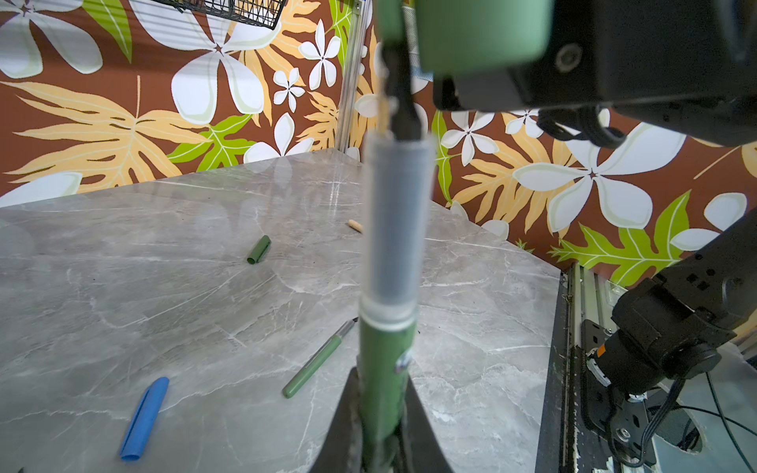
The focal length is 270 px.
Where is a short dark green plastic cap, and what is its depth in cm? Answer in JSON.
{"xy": [258, 249], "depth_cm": 40.8}
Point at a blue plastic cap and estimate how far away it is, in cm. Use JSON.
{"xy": [144, 420], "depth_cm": 22.0}
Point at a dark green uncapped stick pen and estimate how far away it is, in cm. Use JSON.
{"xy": [317, 363], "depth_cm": 29.4}
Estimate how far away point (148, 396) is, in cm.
23.5
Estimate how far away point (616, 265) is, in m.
0.577
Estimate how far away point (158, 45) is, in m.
0.427
